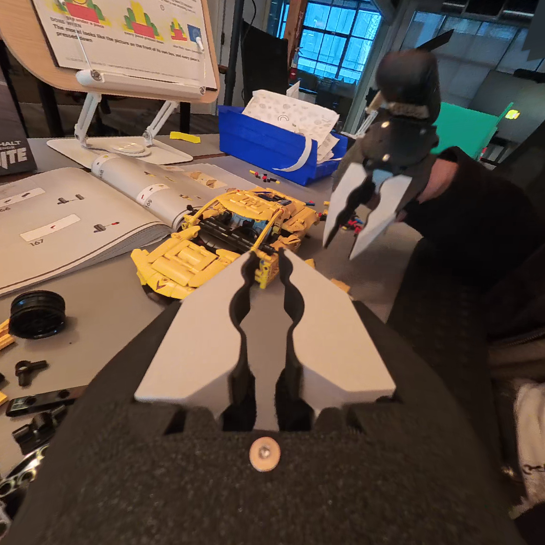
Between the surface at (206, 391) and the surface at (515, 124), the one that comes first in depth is the surface at (206, 391).
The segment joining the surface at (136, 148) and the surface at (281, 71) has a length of 138.1 centimeters.
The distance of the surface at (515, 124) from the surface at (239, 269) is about 706.4 centimeters.
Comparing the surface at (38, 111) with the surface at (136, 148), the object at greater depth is the surface at (38, 111).
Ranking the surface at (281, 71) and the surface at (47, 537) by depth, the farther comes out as the surface at (281, 71).
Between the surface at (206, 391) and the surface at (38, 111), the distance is 348.2 centimeters.
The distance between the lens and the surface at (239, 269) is 11.3 centimeters.
